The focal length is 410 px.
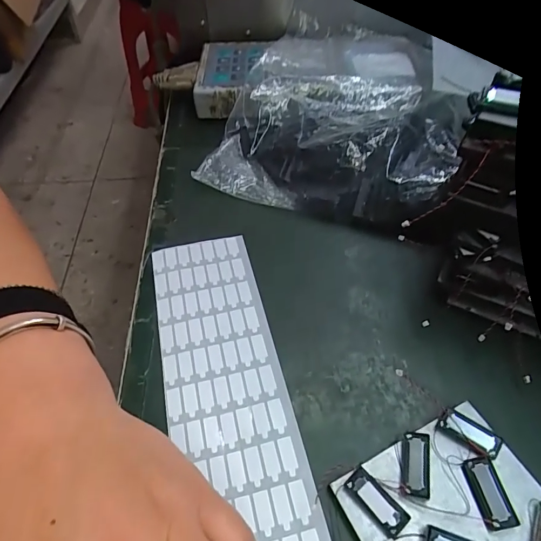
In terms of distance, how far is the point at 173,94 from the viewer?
1.284ft

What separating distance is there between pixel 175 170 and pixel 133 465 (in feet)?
0.760

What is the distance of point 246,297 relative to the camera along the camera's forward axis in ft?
0.817

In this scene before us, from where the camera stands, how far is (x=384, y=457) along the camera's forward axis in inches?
7.40

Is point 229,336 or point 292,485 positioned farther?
point 229,336

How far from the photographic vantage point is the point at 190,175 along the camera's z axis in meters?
0.319

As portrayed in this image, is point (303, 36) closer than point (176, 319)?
No

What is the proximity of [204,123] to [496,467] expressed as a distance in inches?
12.79

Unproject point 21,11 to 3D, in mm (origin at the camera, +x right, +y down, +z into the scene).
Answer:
(-1197, -1246, 1990)

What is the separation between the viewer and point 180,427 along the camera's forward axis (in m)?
0.204

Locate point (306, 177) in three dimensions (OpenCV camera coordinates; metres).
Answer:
(0.026, -0.068, 0.301)

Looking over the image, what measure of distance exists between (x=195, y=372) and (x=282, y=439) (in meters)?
0.058

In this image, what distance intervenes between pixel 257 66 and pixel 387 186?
0.164 m

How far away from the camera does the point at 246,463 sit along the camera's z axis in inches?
7.59

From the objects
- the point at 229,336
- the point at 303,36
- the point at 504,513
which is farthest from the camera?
the point at 303,36

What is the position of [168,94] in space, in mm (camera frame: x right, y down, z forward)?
(-100, -173, 407)

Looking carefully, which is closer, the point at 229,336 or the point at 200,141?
the point at 229,336

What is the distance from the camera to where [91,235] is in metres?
1.404

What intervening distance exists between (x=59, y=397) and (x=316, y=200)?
196mm

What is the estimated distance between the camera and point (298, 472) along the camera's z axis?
0.188 m

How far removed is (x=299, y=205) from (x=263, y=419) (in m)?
0.151

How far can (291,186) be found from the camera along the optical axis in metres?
0.305

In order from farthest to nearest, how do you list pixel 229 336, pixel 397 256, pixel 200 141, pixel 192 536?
pixel 200 141, pixel 397 256, pixel 229 336, pixel 192 536
